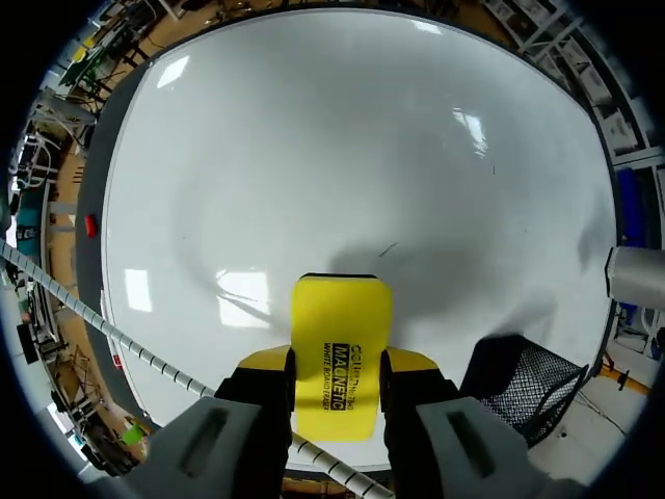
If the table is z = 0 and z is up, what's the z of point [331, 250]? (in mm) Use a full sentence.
Point [331, 250] is 0 mm above the table.
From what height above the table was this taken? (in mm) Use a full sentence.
The lens's height over the table is 157 mm.
